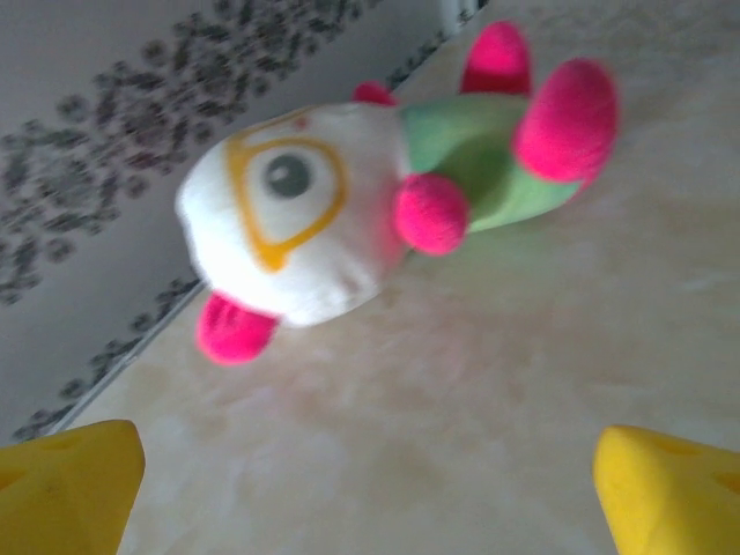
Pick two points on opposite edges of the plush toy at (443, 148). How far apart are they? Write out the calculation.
Actual size ≈ 18.0 cm
Endpoints: (197, 268), (602, 71)
Size in pixels = √((602 − 197)² + (268 − 71)²) = 450 px
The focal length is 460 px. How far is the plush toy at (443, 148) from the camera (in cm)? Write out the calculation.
Depth = focal length × actual size ÷ size in pixels = 460 × 18.0 ÷ 450 = 18.4 cm
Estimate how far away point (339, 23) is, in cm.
37.0
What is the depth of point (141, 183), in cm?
28.6
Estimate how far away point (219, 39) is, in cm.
29.6
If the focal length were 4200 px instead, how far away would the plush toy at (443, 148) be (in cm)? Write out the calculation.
Depth = focal length × actual size ÷ size in pixels = 4200 × 18.0 ÷ 450 = 168.0 cm
